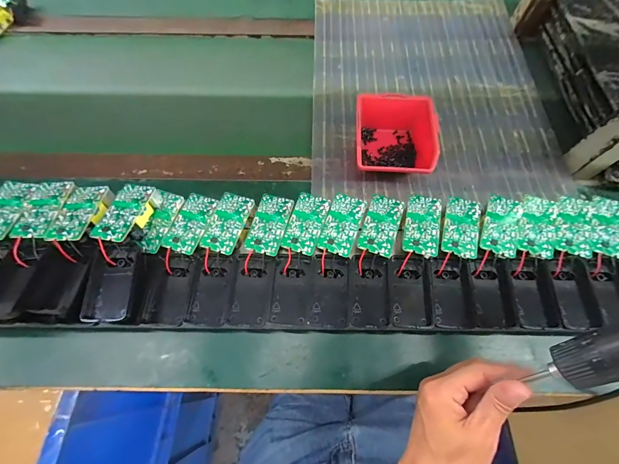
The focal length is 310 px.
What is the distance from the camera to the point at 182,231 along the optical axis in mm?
361

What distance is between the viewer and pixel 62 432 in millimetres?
369

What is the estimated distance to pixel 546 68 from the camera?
1.887ft

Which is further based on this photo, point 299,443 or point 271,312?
point 299,443

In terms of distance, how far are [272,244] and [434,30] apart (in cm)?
56.6

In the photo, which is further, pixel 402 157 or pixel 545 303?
pixel 402 157

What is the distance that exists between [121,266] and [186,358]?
0.142m

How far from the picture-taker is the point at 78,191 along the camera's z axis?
1.158 ft

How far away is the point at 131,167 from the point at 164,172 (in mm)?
57

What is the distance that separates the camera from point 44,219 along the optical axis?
0.332 meters

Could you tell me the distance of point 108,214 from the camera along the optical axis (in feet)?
1.109

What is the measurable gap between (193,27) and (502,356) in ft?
2.556

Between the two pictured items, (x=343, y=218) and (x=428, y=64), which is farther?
(x=428, y=64)

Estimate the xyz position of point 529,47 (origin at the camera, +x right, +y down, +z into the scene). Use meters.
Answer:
(0.438, -0.369, 0.610)

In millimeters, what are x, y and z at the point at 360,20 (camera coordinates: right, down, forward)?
(102, -429, 621)

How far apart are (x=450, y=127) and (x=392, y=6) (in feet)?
1.041

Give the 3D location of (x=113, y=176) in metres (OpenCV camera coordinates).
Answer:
(-0.305, -0.086, 0.477)

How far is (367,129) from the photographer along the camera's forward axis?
0.505 m

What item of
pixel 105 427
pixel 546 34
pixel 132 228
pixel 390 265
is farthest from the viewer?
pixel 546 34

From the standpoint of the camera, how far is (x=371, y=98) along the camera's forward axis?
0.467m

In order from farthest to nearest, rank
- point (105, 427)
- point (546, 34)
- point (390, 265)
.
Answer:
point (546, 34) → point (105, 427) → point (390, 265)

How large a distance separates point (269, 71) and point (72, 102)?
38.4 centimetres

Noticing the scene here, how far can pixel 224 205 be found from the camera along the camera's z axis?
37.6cm
